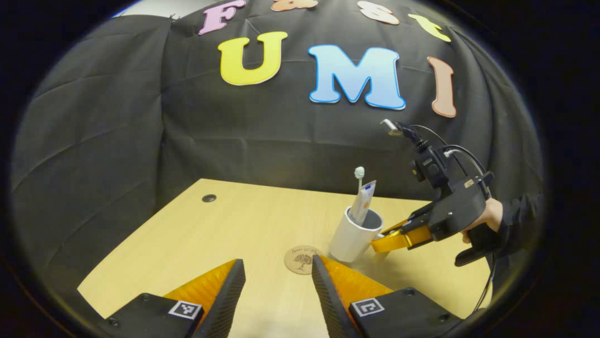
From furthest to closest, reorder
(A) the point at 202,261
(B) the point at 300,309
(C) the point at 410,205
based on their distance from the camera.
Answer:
(C) the point at 410,205 > (A) the point at 202,261 > (B) the point at 300,309

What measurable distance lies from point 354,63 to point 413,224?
2.650ft

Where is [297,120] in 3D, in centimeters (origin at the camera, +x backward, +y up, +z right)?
(-83.4, 26.9, -0.6)

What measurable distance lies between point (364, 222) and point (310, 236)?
17.0 centimetres

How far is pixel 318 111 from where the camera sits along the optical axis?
0.81 m

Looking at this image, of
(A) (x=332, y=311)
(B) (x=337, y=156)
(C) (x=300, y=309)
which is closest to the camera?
(A) (x=332, y=311)

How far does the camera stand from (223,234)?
0.44 meters

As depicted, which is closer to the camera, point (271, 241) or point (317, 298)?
point (317, 298)

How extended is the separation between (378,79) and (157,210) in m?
1.49

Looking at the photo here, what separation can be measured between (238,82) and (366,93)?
2.064 feet

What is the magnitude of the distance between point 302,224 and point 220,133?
0.71m

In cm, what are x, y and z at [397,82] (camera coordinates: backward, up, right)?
(-66.2, 47.8, 48.4)

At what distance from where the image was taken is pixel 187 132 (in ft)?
2.92

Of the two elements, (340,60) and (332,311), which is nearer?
(332,311)

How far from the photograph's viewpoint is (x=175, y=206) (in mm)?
524

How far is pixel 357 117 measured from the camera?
78.1 centimetres

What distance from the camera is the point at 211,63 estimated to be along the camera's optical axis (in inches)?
28.34

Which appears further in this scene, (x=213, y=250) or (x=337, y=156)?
(x=337, y=156)

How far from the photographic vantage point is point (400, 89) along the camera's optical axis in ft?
2.21

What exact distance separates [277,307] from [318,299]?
87 mm

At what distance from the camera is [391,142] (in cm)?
77.8

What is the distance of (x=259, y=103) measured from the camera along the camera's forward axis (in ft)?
2.68

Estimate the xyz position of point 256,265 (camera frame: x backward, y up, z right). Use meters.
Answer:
(-0.347, -0.256, -0.094)
